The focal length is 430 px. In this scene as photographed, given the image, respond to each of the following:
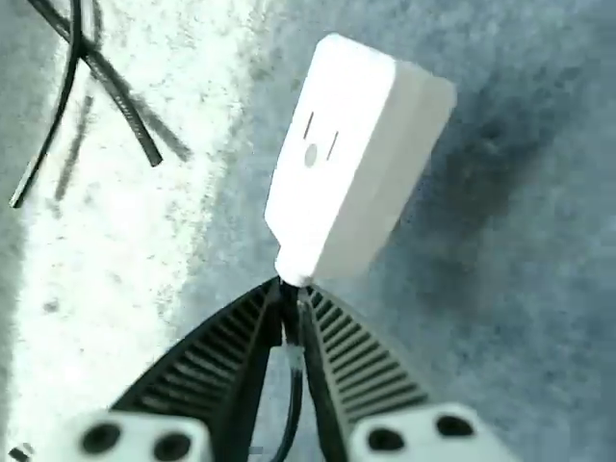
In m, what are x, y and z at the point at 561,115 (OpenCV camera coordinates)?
(0.070, -0.032, 0.120)

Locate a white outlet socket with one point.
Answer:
(351,159)

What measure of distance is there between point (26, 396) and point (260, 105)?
0.193 meters

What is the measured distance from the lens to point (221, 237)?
0.163m

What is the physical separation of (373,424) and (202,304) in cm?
11.2

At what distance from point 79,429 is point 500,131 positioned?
12.3cm

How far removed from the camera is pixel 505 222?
0.131 metres

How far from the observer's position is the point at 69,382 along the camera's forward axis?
0.207m

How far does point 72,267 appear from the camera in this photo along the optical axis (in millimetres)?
190

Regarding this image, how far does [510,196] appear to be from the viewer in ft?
0.422

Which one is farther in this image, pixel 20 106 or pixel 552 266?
pixel 20 106

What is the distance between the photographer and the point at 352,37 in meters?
0.132

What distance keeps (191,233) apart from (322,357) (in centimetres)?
9.0

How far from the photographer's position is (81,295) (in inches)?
7.58

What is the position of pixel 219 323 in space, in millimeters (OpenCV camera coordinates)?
(-21, 22, 105)

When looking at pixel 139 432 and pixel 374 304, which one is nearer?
pixel 139 432

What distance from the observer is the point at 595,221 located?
12.3 centimetres

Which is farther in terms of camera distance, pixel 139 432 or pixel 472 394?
pixel 472 394
